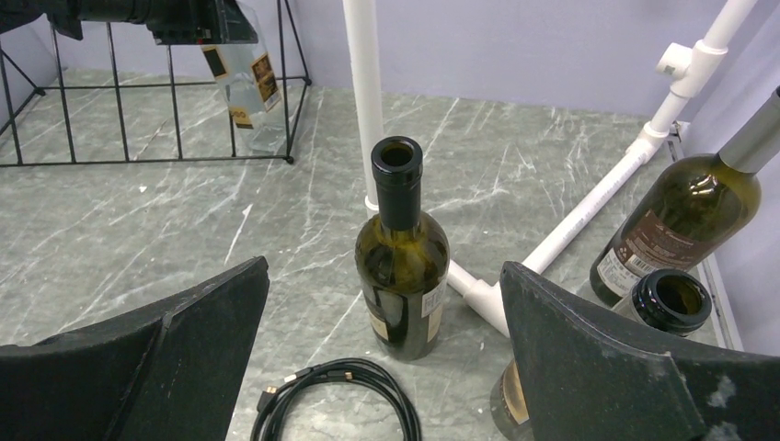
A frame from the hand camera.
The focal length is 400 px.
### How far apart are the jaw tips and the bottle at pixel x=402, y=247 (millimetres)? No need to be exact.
about 131 millimeters

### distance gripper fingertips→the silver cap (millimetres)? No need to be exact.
about 298 millimeters

